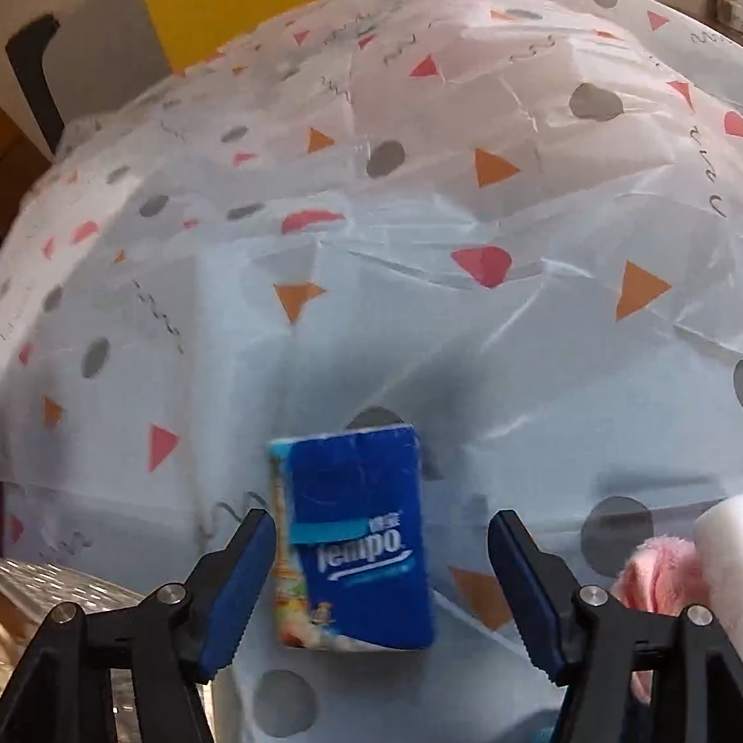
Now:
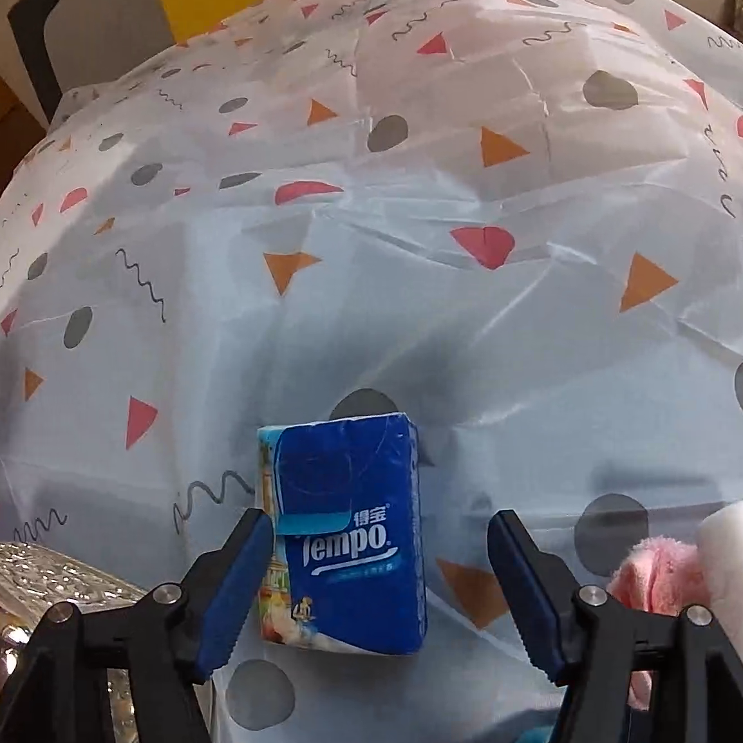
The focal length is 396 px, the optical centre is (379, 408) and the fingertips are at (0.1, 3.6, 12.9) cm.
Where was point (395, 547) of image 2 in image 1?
[409, 550]
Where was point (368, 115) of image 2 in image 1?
[366, 141]
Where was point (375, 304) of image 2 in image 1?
[380, 328]
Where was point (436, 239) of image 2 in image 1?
[438, 263]
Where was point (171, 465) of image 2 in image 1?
[192, 486]
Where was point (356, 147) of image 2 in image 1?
[355, 173]
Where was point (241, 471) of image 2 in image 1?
[261, 491]
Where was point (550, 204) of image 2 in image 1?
[543, 220]
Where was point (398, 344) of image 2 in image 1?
[403, 365]
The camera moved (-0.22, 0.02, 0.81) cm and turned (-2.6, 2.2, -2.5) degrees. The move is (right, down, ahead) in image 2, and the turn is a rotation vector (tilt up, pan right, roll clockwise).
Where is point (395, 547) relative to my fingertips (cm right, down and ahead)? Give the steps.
In image 1: (409, 550)
Lens distortion: too large to triangulate
Estimated depth ≈ 10.9 cm
Right of the camera ≈ 0.5 cm
Down from the camera ≈ 4.0 cm
Offset = (right, down, depth) - fingertips = (0.5, 4.0, 10.9) - (0.1, 3.6, 12.9) = (0.4, 0.4, -2.0) cm
Between the fingers? yes
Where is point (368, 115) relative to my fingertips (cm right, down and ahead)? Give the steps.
In image 1: (366, 141)
Lens distortion: too large to triangulate
Estimated depth ≈ 19.4 cm
Right of the camera ≈ -0.7 cm
Down from the camera ≈ -18.0 cm
Offset = (right, down, depth) - fingertips = (-0.7, -18.0, 19.4) - (0.1, 3.6, 12.9) = (-0.8, -21.6, 6.5) cm
Between the fingers? no
